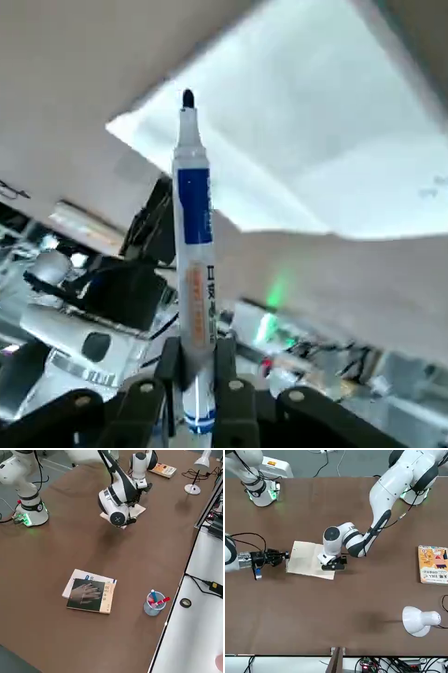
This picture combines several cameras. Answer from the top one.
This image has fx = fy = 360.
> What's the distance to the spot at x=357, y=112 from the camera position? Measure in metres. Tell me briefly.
0.199 m, roughly.
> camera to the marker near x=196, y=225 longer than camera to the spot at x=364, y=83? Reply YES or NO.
NO
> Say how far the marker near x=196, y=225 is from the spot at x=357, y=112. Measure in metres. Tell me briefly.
My estimate is 0.124 m.
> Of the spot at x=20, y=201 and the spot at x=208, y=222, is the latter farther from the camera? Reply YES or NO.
NO
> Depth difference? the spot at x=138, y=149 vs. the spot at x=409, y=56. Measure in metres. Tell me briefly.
Depth difference is 0.217 m.
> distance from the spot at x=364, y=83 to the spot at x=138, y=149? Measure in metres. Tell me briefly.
That's roughly 0.256 m.
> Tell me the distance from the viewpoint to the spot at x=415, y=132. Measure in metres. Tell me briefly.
Its depth is about 0.196 m.
